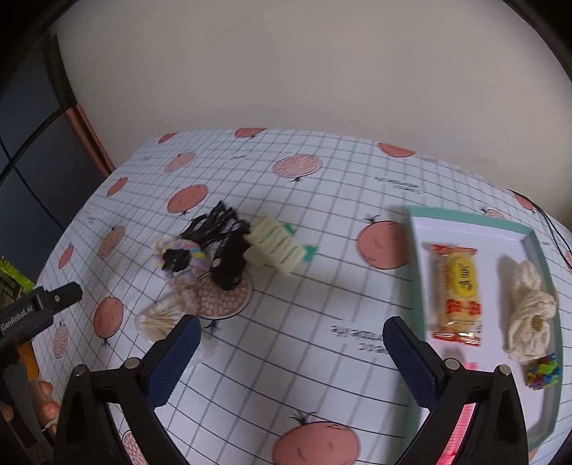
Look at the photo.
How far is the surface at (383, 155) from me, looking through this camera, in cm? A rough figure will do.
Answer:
Approx. 31 centimetres.
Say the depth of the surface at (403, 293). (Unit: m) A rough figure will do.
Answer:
Approx. 0.19 metres.
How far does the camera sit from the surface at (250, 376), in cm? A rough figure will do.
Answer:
Approx. 16 centimetres.
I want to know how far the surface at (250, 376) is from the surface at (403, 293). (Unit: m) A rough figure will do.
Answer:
Approx. 0.16 metres.
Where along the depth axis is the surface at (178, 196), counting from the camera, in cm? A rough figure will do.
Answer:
Approx. 32 centimetres.
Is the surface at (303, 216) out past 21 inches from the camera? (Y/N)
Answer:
N.
